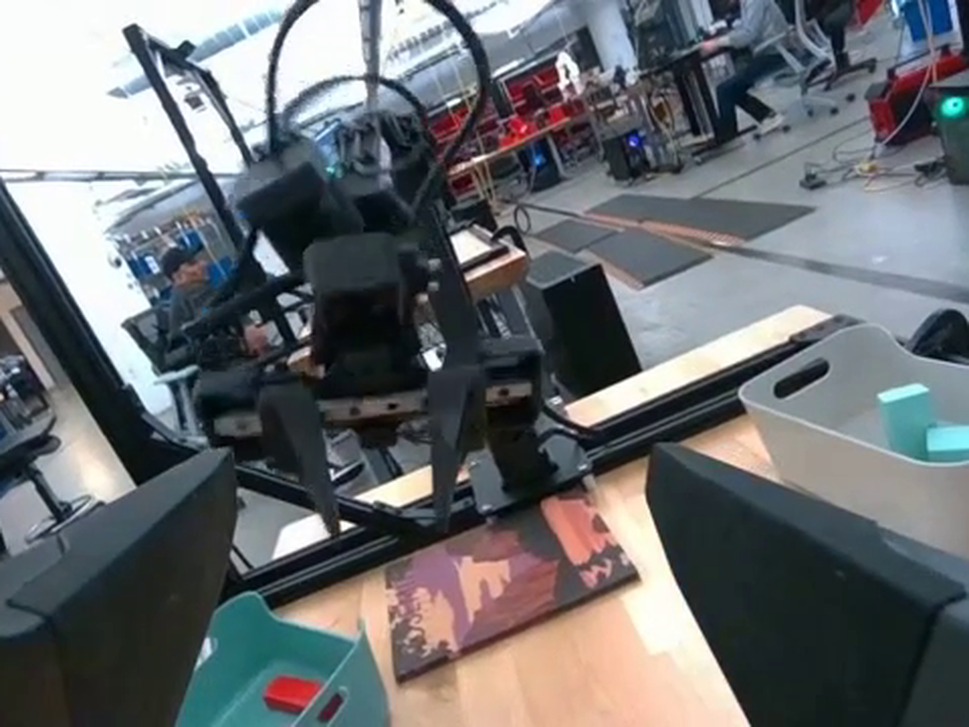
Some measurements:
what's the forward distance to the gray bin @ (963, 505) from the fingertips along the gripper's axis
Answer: Approximately 231 mm.
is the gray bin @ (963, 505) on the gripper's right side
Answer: Yes.
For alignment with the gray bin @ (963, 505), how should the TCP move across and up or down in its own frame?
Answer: 326 mm to the right; 160 mm down.
